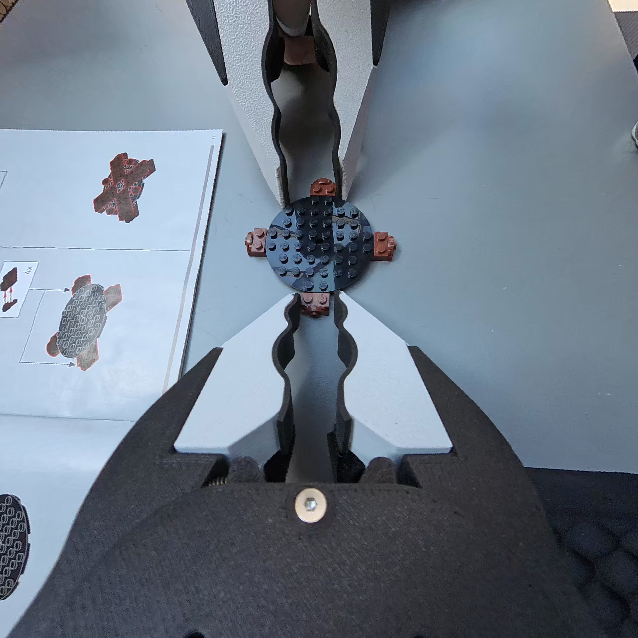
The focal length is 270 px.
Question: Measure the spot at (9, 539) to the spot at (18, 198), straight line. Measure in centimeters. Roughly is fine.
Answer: My estimate is 20cm.

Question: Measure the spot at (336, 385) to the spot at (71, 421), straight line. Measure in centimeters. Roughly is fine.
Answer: My estimate is 14cm.

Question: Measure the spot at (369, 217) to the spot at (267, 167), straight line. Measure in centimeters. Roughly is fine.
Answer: My estimate is 7cm.

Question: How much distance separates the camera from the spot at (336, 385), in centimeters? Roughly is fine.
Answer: Estimated at 14cm.

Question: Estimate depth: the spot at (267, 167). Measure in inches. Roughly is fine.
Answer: Close to 6in.

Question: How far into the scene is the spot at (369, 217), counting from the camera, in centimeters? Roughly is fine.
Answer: It's roughly 17cm from the lens.

